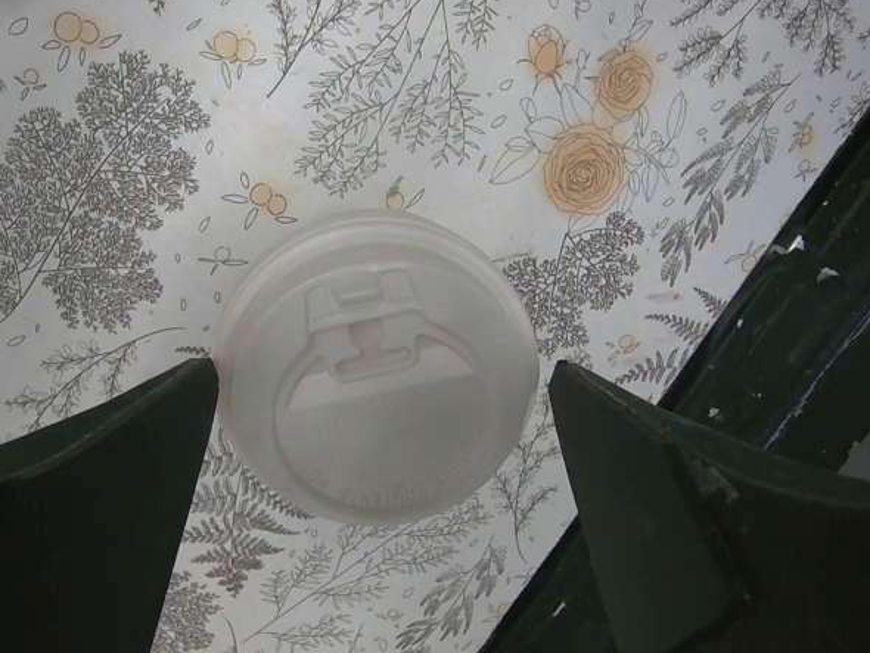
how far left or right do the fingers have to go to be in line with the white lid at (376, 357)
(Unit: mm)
Maybe 2 millimetres to the left.
